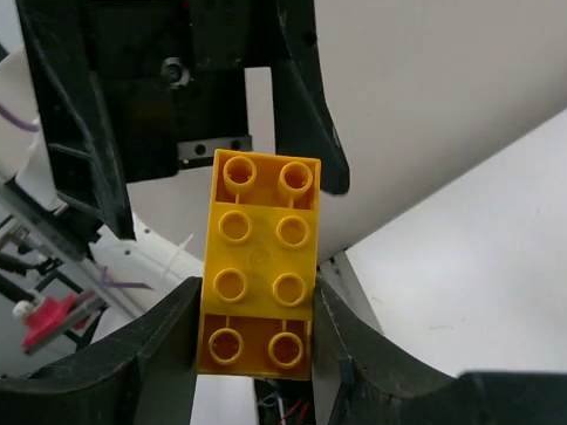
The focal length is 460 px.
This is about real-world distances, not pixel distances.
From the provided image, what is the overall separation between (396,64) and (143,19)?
0.587m

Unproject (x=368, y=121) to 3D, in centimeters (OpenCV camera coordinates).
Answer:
(13.9, -14.9, 76.3)

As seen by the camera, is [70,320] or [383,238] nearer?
[383,238]

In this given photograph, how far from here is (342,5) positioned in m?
0.698

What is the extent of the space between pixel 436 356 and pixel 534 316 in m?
0.109

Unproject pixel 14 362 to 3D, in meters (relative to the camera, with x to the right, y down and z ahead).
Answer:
(-1.468, 0.819, 2.431)

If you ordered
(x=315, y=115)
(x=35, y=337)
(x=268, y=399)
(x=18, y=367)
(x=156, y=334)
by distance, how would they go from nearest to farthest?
1. (x=156, y=334)
2. (x=315, y=115)
3. (x=268, y=399)
4. (x=35, y=337)
5. (x=18, y=367)

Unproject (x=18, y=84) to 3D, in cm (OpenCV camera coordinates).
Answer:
(-38.6, -18.6, 66.2)

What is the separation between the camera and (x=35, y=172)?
1.558ft

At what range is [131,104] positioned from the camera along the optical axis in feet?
0.726

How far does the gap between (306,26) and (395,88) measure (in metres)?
0.563

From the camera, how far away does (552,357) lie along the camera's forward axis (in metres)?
0.427

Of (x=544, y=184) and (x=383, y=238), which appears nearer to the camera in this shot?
(x=544, y=184)

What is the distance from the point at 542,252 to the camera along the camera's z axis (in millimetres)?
533

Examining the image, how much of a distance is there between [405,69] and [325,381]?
72.0cm

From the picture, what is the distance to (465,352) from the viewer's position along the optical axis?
0.487 m

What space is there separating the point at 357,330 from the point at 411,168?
737mm

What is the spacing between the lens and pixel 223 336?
0.126m

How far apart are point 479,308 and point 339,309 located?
1.544ft

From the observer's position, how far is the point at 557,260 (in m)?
0.511

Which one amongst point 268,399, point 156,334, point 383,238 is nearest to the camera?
point 156,334

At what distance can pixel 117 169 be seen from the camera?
0.551 ft
